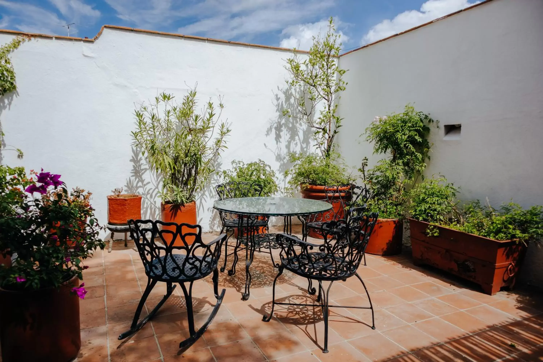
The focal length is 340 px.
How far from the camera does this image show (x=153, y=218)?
17.1 feet

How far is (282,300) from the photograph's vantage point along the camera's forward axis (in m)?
3.11

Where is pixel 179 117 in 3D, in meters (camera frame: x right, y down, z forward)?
(-1.38, -0.94, 5.01)

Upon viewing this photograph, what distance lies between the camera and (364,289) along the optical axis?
3402 mm

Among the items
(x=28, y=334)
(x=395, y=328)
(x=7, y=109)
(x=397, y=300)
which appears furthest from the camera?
(x=7, y=109)

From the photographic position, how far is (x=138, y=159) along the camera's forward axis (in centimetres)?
504

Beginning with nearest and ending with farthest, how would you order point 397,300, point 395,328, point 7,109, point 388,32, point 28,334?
point 28,334 → point 395,328 → point 397,300 → point 7,109 → point 388,32

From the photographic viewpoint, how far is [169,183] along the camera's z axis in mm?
4781

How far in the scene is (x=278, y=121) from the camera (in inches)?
234

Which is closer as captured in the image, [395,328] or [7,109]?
[395,328]

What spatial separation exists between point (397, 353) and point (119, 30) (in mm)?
5100

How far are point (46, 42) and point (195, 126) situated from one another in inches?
84.8

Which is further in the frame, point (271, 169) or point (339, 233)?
point (271, 169)

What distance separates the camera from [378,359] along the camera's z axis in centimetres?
222

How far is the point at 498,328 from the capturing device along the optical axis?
2641mm

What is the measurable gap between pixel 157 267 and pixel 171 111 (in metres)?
3.20

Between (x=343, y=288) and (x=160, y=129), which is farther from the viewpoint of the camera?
(x=160, y=129)

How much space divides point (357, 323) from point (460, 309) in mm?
1007

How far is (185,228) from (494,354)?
3.52 m

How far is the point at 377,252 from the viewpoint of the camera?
14.7ft

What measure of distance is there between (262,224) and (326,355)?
188 centimetres

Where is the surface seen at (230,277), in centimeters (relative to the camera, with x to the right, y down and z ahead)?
(-45, 106, 368)

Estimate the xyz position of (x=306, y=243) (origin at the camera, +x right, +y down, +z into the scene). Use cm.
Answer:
(25, 46, 247)
